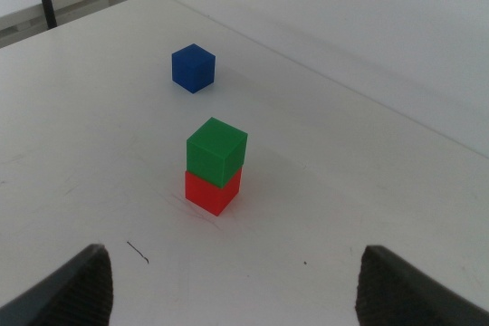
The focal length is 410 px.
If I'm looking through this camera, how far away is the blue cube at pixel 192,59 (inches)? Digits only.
27

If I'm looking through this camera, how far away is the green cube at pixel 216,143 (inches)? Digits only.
18

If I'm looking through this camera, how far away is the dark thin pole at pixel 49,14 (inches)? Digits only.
32

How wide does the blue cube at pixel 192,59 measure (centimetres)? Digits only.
7

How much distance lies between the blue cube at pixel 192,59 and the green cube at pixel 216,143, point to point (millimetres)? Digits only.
271

